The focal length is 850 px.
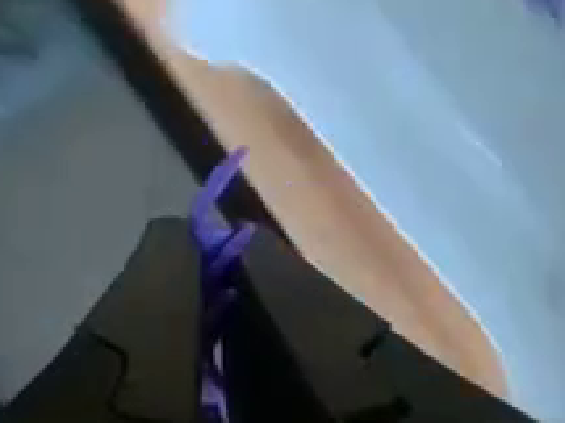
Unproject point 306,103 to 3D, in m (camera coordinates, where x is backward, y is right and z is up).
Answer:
(-0.282, 0.007, 0.036)

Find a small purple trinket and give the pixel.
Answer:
[219, 224]

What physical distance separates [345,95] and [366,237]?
0.072 metres

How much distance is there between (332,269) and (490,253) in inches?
3.03

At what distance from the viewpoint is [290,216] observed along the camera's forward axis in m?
0.359

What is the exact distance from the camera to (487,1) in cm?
29.4

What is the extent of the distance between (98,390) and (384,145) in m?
0.238

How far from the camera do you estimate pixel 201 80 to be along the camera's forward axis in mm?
346

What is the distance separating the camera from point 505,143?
317 millimetres

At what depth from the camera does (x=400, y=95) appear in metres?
0.316

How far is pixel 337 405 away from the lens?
2.59 inches

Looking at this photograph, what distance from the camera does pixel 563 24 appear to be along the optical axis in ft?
0.952

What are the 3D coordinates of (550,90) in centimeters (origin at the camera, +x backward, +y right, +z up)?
(-30.2, 8.9, 4.2)

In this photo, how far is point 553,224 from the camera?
0.322 metres

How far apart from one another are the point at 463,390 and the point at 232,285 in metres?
0.029
